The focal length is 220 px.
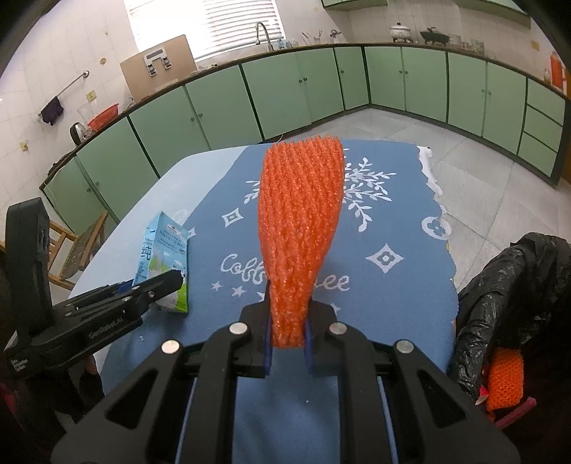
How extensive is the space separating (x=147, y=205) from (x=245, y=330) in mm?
412

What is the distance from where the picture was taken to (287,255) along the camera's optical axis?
0.299 ft

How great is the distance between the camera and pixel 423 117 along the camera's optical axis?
1.517 meters

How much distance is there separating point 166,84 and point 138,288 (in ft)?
5.596

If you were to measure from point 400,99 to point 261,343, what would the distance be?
2.317 m

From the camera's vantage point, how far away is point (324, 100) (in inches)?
66.12

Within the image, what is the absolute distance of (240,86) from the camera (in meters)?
1.285

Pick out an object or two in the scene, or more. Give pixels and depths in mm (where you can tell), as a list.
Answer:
- orange net (299, 232)
- cloth (392, 285): 156 mm

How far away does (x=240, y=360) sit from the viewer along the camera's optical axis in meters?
0.064

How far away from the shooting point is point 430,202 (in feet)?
0.669

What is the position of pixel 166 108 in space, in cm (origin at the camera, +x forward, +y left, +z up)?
(110.8, 79.2, 82.3)

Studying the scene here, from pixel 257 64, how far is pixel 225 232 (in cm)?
158.1

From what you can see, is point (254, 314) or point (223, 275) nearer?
point (254, 314)

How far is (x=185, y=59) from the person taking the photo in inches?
43.22

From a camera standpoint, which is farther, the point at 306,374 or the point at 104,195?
the point at 104,195

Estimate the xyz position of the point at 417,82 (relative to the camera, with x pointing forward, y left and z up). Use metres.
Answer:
(1.325, -1.160, 1.341)

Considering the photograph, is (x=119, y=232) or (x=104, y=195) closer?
(x=119, y=232)

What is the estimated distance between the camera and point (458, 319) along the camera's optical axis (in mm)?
116
